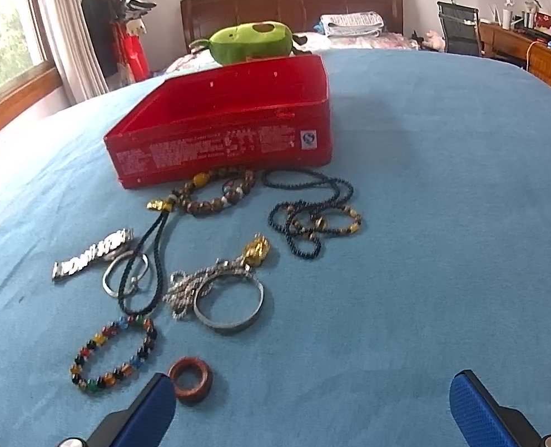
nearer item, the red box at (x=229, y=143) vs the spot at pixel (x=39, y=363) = the spot at pixel (x=39, y=363)
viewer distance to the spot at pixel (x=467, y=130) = 38.4 cm
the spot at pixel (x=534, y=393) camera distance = 14.1 cm
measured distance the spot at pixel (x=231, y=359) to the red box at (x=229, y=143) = 21.6 cm
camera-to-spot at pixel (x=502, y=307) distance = 19.2 cm
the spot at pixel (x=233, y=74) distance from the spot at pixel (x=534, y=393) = 54.4 cm
